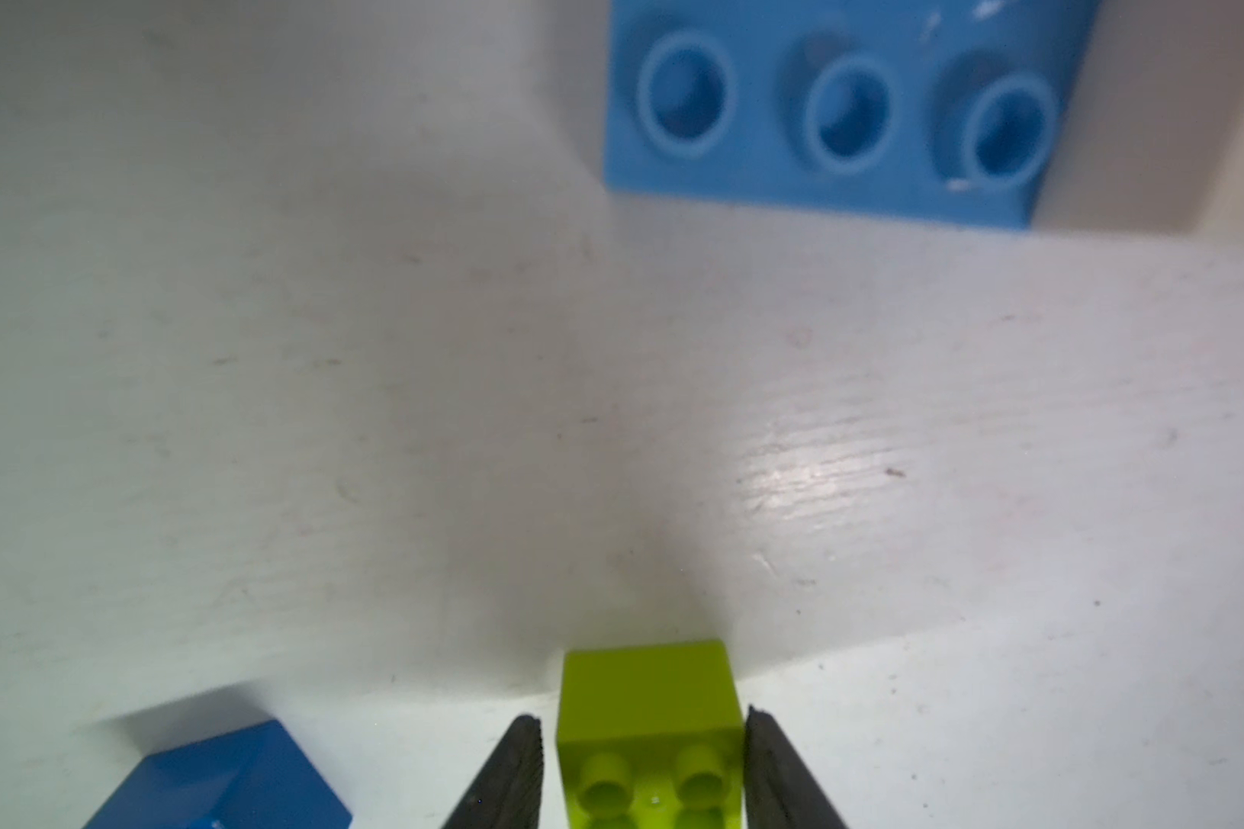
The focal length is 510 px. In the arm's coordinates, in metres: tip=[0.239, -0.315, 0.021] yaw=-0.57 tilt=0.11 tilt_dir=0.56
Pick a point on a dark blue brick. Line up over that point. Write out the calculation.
Dark blue brick: pixel (207, 823)
Where the gripper would land: (648, 742)
Gap right in the image ≈ -0.077 m
Gap up in the image ≈ -0.006 m
Image right, in the arm's axes = (cos(yaw), sin(yaw)) = (cos(-0.57), sin(-0.57)) = (0.842, -0.540)
Image up, in the arm's axes = (-sin(yaw), cos(yaw)) = (0.540, 0.842)
Move = gap right * image right + gap up * image up = -0.077 * (0.842, -0.540) + (-0.006) * (0.540, 0.842) = (-0.068, 0.037) m
Target = tip + move = (0.239, -0.315) + (-0.068, 0.037) = (0.171, -0.278) m
Length of the move = sqrt((-0.068)^2 + 0.037^2) = 0.077 m
Already lined up (within 0.02 m)? 0.077 >= 0.02, so no
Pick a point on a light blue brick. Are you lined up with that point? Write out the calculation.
Light blue brick: pixel (834, 112)
Where the gripper would land: (648, 742)
Gap right in the image ≈ 0.023 m
Gap up in the image ≈ 0.096 m
Image right, in the arm's axes = (cos(yaw), sin(yaw)) = (cos(-0.57), sin(-0.57)) = (0.842, -0.540)
Image up, in the arm's axes = (-sin(yaw), cos(yaw)) = (0.540, 0.842)
Move = gap right * image right + gap up * image up = 0.023 * (0.842, -0.540) + 0.096 * (0.540, 0.842) = (0.071, 0.068) m
Target = tip + move = (0.239, -0.315) + (0.071, 0.068) = (0.310, -0.247) m
Length of the move = sqrt(0.071^2 + 0.068^2) = 0.098 m
Lined up (within 0.02 m)? 0.098 >= 0.02, so no
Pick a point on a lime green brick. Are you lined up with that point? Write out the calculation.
Lime green brick: pixel (647, 761)
Where the gripper would land: (648, 742)
Gap right in the image ≈ 0.000 m
Gap up in the image ≈ 0.004 m
Image right, in the arm's axes = (cos(yaw), sin(yaw)) = (cos(-0.57), sin(-0.57)) = (0.842, -0.540)
Image up, in the arm's axes = (-sin(yaw), cos(yaw)) = (0.540, 0.842)
Move = gap right * image right + gap up * image up = 0.000 * (0.842, -0.540) + 0.004 * (0.540, 0.842) = (0.002, 0.003) m
Target = tip + move = (0.239, -0.315) + (0.002, 0.003) = (0.241, -0.312) m
Length of the move = sqrt(0.002^2 + 0.003^2) = 0.004 m
Lined up (within 0.02 m)? 0.004 < 0.02, so yes
